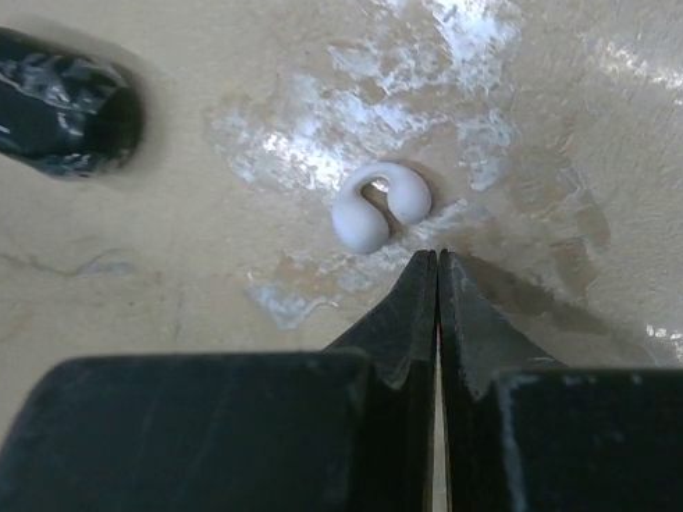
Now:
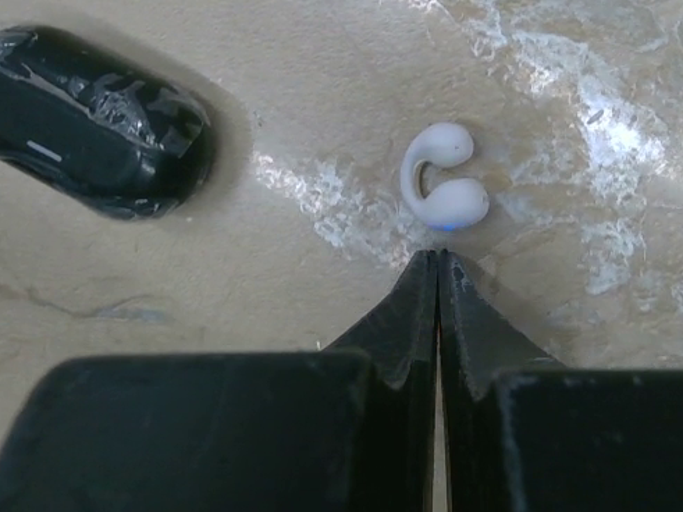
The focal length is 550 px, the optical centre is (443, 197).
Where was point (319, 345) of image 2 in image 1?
[250, 275]
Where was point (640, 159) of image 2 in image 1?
[500, 46]
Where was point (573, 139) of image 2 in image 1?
[434, 40]
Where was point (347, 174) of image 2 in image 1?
[247, 113]
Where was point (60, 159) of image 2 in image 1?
[8, 131]
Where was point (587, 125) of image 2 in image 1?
[444, 23]
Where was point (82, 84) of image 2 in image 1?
[14, 65]
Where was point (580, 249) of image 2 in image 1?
[459, 147]
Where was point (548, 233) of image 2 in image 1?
[426, 136]
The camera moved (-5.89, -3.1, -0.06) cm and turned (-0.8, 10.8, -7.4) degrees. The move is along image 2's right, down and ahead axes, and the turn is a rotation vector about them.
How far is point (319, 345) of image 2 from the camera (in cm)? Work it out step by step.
Match in image 1: (250, 275)
Lens distortion: small
Without the rotation = (250, 275) rotated by (0.8, -10.8, 7.4) degrees = (115, 239)
Shift in x = 115 - 319 = -204 px
Pixels from centre = 115 - 443 = -328 px
Depth = (focal length * move right - pixels from centre * move ahead) / shift = (550 * (-5.89) - (-328) * (-0.06)) / (-204) = (-3239.5 - 19.68) / (-204) = -3259.18 / (-204) = 16.0 cm
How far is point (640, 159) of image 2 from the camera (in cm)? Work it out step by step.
Match in image 1: (500, 46)
Lens distortion: small
Without the rotation = (500, 46) rotated by (0.8, -10.8, 7.4) degrees = (416, 40)
Shift in x = 416 - 640 = -224 px
Pixels from centre = 416 - 443 = -27 px
Depth = (focal length * move right - pixels from centre * move ahead) / shift = (550 * (-5.89) - (-27) * (-0.06)) / (-224) = (-3239.5 - 1.62) / (-224) = -3241.12 / (-224) = 14.5 cm
